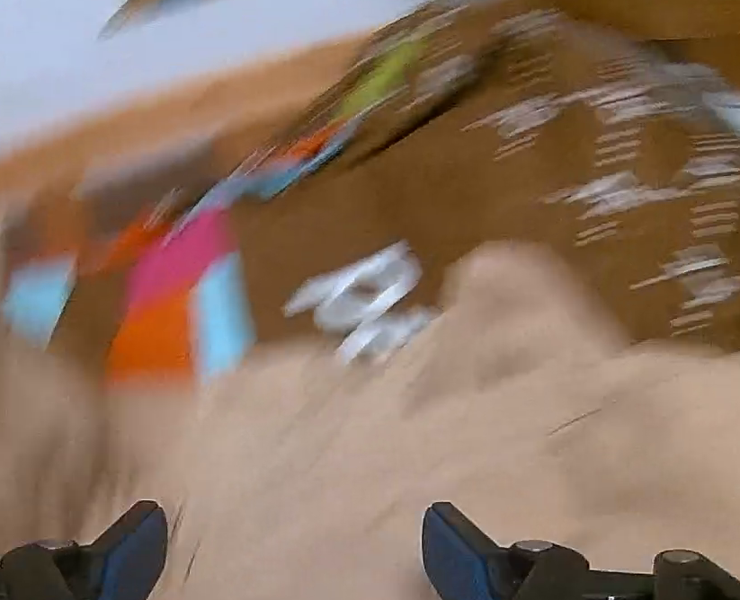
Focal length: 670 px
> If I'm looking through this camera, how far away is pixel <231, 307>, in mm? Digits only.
420
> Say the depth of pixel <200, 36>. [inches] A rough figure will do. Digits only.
25
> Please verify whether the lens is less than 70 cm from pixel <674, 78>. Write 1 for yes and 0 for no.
1
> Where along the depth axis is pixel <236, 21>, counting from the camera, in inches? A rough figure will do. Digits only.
25
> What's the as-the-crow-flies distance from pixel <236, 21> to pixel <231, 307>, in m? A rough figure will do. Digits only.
0.37
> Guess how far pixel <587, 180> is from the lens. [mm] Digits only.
382
